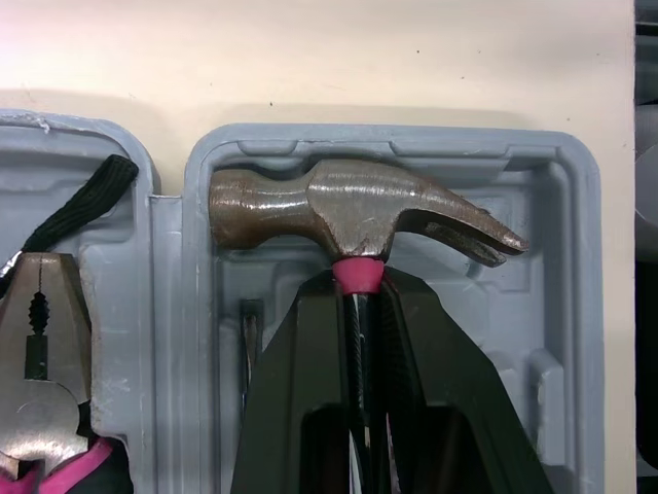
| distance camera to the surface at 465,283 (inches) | 4.8 |
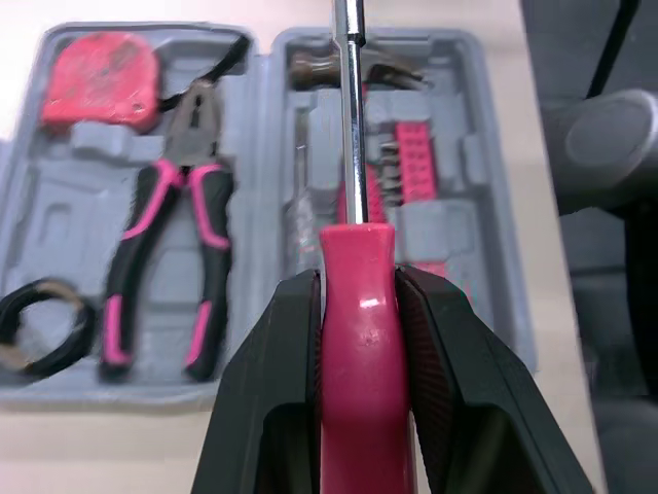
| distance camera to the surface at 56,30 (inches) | 9.1 |
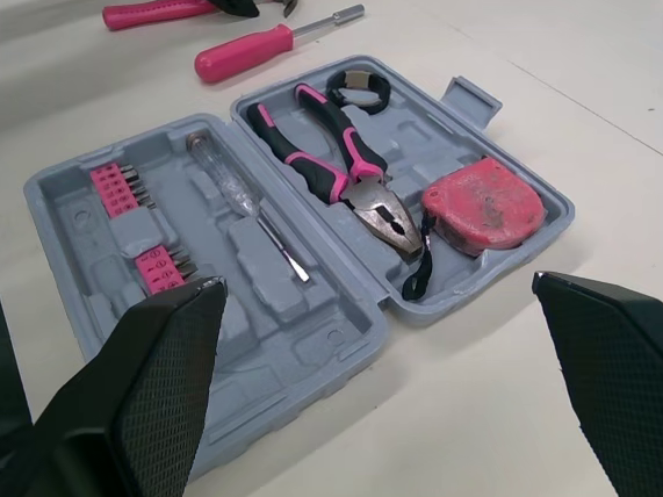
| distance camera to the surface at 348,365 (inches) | 7.8 |
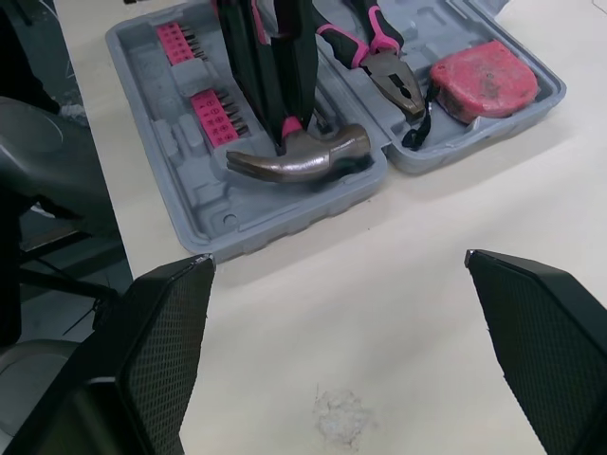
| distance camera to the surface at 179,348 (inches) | 3.0 |
